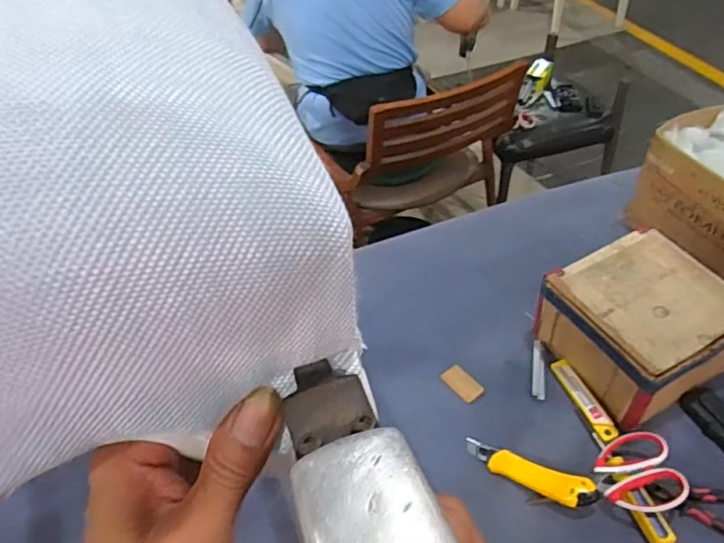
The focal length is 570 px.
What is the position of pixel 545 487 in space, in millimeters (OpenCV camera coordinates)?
(231, 271, 693)

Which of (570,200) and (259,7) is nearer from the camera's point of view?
(570,200)

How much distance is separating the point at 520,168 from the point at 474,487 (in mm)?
2080

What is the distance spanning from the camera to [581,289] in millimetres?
786

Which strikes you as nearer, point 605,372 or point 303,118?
point 605,372

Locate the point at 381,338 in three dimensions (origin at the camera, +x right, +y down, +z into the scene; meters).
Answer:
(0.034, 0.108, 0.913)

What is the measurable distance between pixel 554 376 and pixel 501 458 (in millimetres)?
164

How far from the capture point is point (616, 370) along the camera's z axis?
2.389 ft

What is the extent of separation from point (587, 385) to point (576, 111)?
147.2 cm

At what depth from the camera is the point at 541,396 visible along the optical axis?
806 millimetres

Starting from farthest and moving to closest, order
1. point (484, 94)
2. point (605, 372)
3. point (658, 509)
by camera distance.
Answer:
1. point (484, 94)
2. point (605, 372)
3. point (658, 509)

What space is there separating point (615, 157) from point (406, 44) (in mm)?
925

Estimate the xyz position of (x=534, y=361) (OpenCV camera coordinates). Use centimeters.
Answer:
(26.5, 13.8, 84.6)

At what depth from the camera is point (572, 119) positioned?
1.938m

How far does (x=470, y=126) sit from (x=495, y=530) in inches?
43.67

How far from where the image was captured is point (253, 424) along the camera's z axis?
0.222 m

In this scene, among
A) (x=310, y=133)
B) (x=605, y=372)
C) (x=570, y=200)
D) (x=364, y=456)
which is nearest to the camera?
(x=364, y=456)

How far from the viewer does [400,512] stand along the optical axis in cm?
16.0

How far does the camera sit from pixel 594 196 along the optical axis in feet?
3.861

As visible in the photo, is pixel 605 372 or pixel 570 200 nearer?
pixel 605 372

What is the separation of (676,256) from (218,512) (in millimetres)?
801

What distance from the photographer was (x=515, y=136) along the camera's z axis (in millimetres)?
1831

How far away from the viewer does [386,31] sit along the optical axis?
5.122ft
